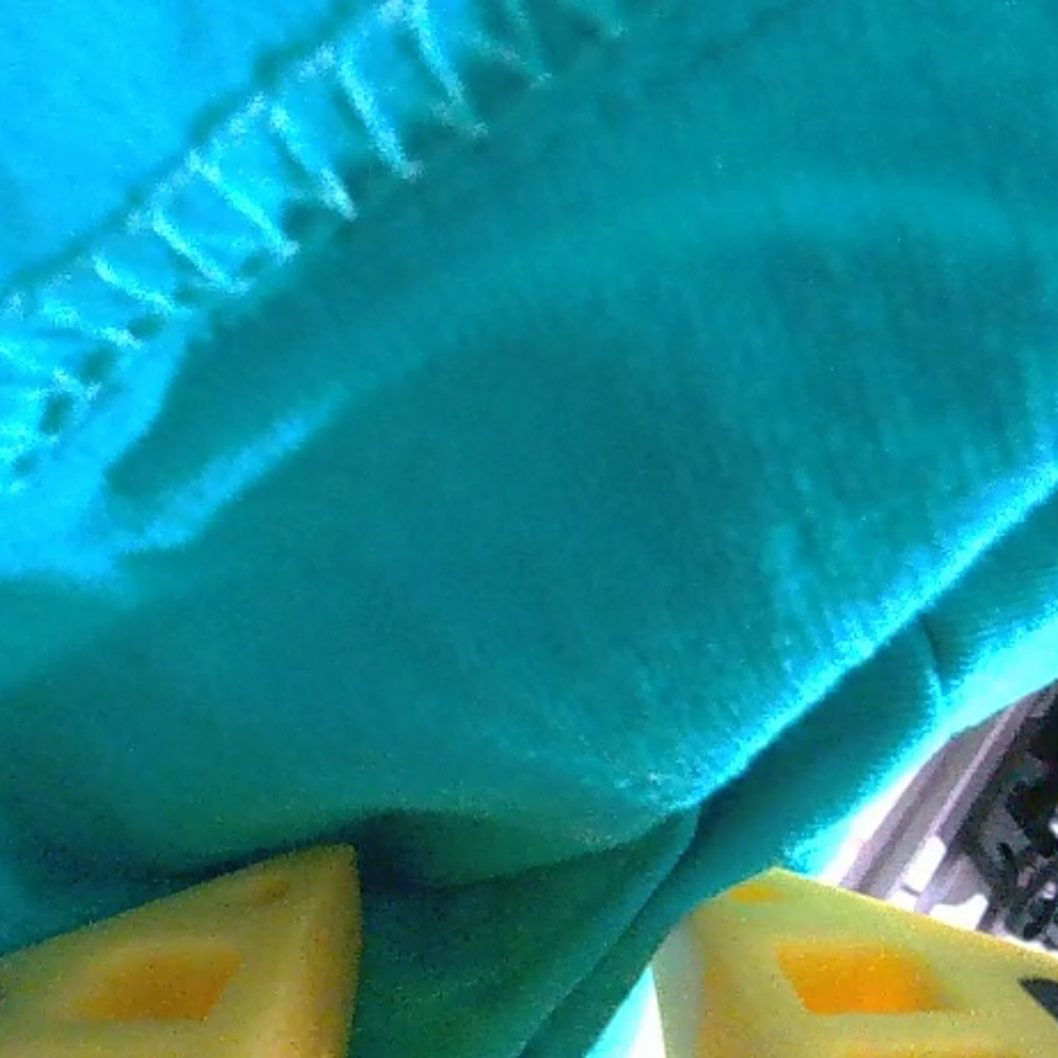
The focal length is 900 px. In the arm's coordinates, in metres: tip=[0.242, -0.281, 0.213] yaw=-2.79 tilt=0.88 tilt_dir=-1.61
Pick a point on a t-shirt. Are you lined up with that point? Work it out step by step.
T-shirt: at (534, 527)
Spot straight below the gripper: (505, 893)
Gap right in the picture ≈ -0.019 m (measured in the arm's xy plane; from this camera angle, the point appears right of the landing spot)
Gap up in the picture ≈ 0.022 m
Picture right, in the arm's axes = (cos(yaw), sin(yaw)) = (cos(-2.79), sin(-2.79)) = (-0.939, -0.344)
Picture up, in the arm's axes = (-sin(yaw), cos(yaw)) = (0.344, -0.939)
Move = gap right × picture right + gap up × picture up = -0.019 × (-0.939, -0.344) + 0.022 × (0.344, -0.939) = (0.025, -0.014) m
Target = tip + move = (0.242, -0.281) + (0.025, -0.014) = (0.267, -0.295) m
Length of the move = √(0.025² + (-0.014)²) = 0.029 m
Lined up (within 0.02 m)? 0.029 ≥ 0.02, so no
